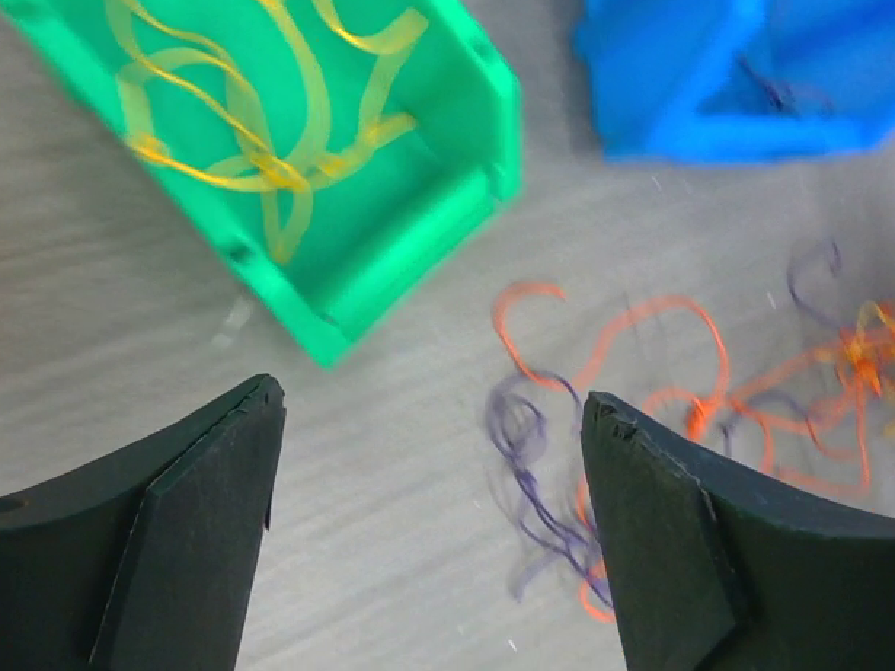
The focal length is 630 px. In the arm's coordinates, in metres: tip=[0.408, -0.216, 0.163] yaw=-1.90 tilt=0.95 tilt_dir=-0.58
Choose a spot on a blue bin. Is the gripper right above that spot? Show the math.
Blue bin: at (758, 67)
Going straight down, the gripper lands at: (326, 373)
Error right in the picture ≈ 0.249 m
Error up in the picture ≈ 0.177 m
Picture right, in the arm's axes = (cos(yaw), sin(yaw)) = (cos(-1.90), sin(-1.90)) = (-0.323, -0.946)
Picture up, in the arm's axes = (-sin(yaw), cos(yaw)) = (0.946, -0.323)
Move = error right * picture right + error up * picture up = 0.249 * (-0.323, -0.946) + 0.177 * (0.946, -0.323) = (0.087, -0.293) m
New position = tip + move = (0.408, -0.216) + (0.087, -0.293) = (0.495, -0.509) m
Length of the move = sqrt(0.087^2 + (-0.293)^2) = 0.306 m
Lined up (within 0.02 m)? 0.306 >= 0.02, so no
